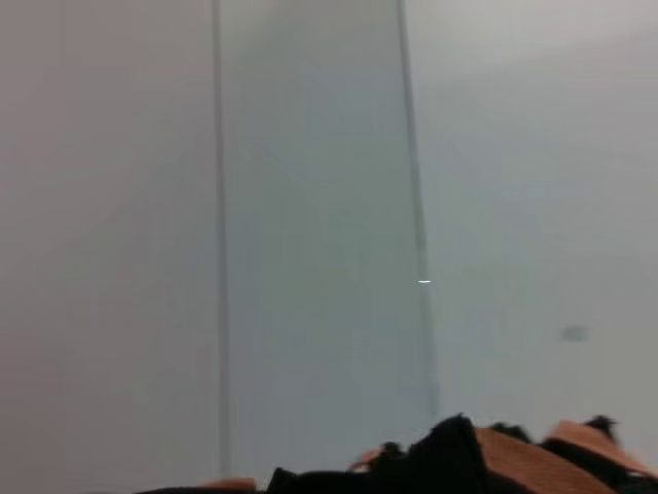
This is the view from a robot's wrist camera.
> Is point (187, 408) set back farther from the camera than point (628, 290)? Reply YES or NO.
NO
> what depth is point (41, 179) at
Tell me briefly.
Depth: 544 millimeters.
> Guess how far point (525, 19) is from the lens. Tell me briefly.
About 835 millimeters from the camera.
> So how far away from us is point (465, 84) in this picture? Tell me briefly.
About 872 millimeters from the camera.
